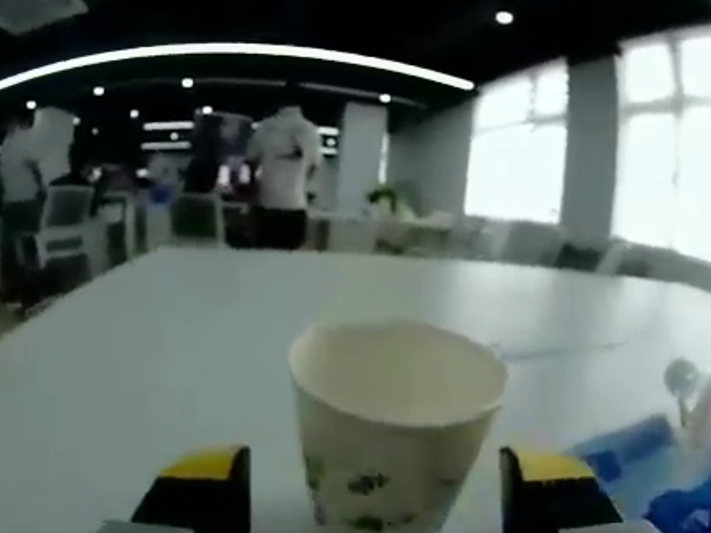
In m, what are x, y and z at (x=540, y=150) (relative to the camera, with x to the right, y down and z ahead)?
(1.861, -1.231, 3.152)

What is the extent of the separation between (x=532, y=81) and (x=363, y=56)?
1.857 m

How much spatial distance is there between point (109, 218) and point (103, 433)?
11.064ft

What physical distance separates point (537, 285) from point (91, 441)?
2.634ft

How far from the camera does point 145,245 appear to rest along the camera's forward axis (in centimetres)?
349.5

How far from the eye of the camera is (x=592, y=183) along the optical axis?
2436 mm

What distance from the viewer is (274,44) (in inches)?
125.11

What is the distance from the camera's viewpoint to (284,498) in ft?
0.434

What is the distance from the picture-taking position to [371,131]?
544.3cm

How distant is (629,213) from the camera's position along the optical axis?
6.895ft

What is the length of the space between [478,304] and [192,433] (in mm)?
440

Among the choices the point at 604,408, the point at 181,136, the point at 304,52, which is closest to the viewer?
the point at 604,408

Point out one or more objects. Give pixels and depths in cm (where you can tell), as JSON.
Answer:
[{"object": "clear plastic bottle", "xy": [708, 393]}, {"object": "white table", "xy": [158, 359], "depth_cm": 24.8}, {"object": "white paper cup", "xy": [393, 434], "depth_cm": 7.8}]

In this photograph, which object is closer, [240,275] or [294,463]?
[294,463]

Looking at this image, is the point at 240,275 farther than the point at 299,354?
Yes

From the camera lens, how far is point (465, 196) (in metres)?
4.442

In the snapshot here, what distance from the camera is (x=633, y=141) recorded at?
2.012m

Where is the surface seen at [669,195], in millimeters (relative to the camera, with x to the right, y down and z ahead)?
(2178, -571, 1732)
